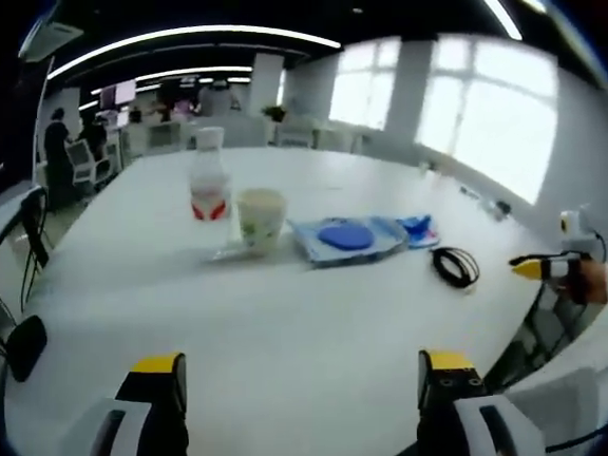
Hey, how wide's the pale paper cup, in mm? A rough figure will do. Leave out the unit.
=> 57
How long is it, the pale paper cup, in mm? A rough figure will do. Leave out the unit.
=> 99
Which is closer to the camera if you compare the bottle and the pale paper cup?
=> bottle
